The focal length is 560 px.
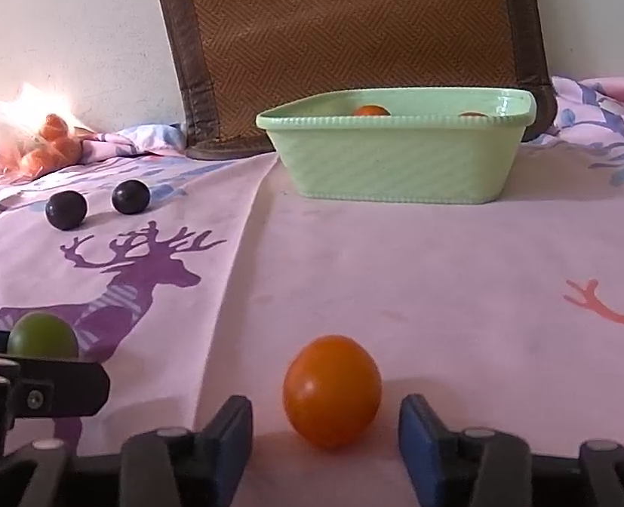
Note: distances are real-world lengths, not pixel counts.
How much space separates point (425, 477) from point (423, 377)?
8.2cm

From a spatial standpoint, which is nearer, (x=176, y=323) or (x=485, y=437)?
(x=485, y=437)

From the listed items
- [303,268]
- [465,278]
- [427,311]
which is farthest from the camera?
[303,268]

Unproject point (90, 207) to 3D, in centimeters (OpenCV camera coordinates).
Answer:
(-16.3, -3.5, 39.3)

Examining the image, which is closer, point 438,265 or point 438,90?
point 438,265

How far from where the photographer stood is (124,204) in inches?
14.13

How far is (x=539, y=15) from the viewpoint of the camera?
1.746ft

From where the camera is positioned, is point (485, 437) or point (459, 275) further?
point (459, 275)

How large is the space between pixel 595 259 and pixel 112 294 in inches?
8.90

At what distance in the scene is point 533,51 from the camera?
527 mm

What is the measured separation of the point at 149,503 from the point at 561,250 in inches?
9.14

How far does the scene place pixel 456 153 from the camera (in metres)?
0.300

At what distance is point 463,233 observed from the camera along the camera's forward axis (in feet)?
0.915

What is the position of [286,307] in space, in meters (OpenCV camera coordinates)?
(-0.010, 0.022, 0.228)

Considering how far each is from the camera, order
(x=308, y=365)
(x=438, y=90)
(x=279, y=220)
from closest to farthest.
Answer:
(x=308, y=365) < (x=279, y=220) < (x=438, y=90)

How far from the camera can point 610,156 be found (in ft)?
1.280

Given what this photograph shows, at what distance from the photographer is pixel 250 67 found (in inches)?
22.20

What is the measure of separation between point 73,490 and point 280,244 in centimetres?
21.2

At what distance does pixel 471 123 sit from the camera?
283 millimetres

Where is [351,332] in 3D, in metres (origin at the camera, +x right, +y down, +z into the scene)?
(0.015, 0.029, 0.208)

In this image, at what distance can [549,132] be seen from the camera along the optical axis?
510mm

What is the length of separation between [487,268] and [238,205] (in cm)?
17.1

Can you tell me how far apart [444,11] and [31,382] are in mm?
515
